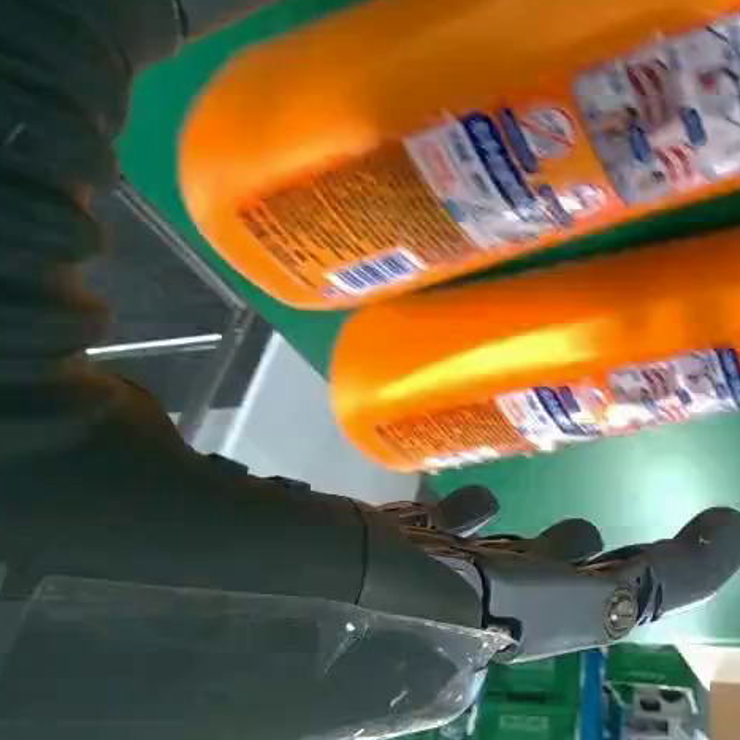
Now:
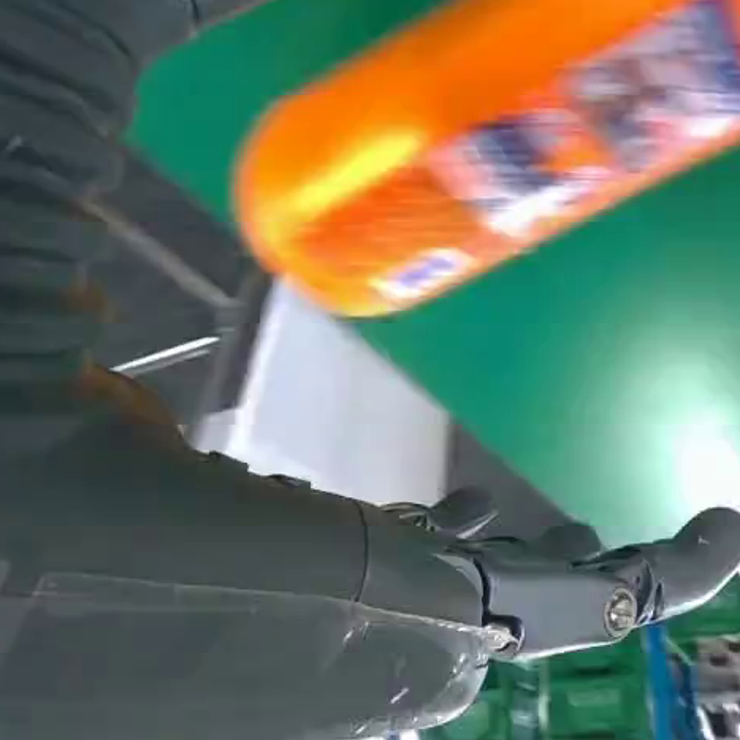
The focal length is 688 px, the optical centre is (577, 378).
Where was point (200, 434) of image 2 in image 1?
[194, 431]
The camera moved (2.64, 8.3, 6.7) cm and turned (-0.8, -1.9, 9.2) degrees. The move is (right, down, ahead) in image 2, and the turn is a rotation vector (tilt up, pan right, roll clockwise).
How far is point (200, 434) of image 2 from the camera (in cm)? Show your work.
In image 1: (194, 431)
Lens distortion: small
Corrected for the turn = (194, 431) rotated by (0.8, 1.9, -9.2) degrees = (236, 478)
Parallax in y = 478 − 434 = 44 px
Pixels from centre = 478 − 378 = 100 px
Depth = (focal length × move down − pixels from centre × move ahead) / parallax = (688 × 8.3 − 100 × 6.7) / 44 = (5710.4 − 670) / 44 = 5040.4 / 44 = 114.6 cm
